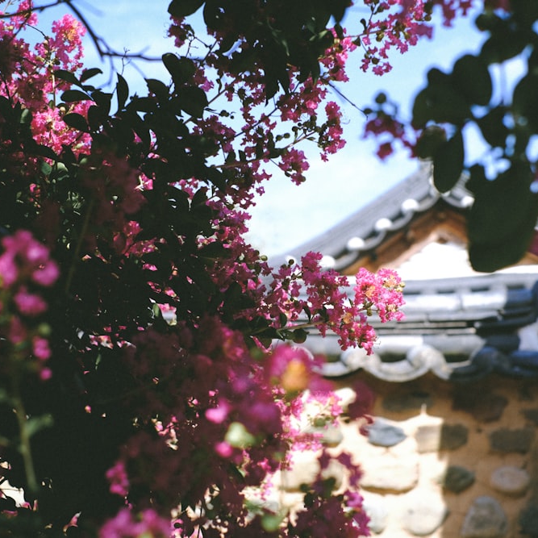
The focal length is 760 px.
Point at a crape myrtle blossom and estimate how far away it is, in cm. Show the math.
Position in the image: (9, 296)
Edges: (12, 235), (14, 348)
Size in pixels = √((14 - 12)² + (348 - 235)²) = 113 px
Actual size ≈ 9.9 cm
Distance from the camera = focal length · actual size / size in pixels = 760 · 9.9 / 113 = 66.6 cm
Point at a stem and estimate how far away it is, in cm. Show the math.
Position in the image: (24, 439)
Edges: (14, 379), (33, 493)
Size in pixels = √((33 - 14)² + (493 - 379)²) = 116 px
Actual size ≈ 10.1 cm
Distance from the camera = focal length · actual size / size in pixels = 760 · 10.1 / 116 = 66.2 cm
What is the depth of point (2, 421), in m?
0.99
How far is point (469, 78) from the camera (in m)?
0.69
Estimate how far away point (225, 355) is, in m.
0.87
